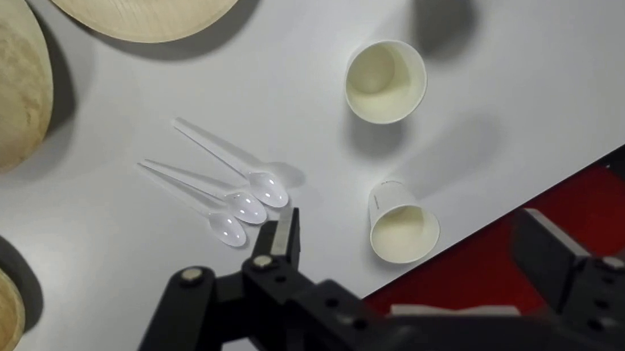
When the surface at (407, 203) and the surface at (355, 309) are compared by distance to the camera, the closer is the surface at (355, 309).
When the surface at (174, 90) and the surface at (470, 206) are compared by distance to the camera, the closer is the surface at (174, 90).
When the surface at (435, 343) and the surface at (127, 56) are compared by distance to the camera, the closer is the surface at (435, 343).
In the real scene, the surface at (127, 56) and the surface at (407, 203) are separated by 345 mm, point to point.
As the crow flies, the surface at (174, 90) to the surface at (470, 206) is 402 mm.
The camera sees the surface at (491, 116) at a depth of 471 mm.
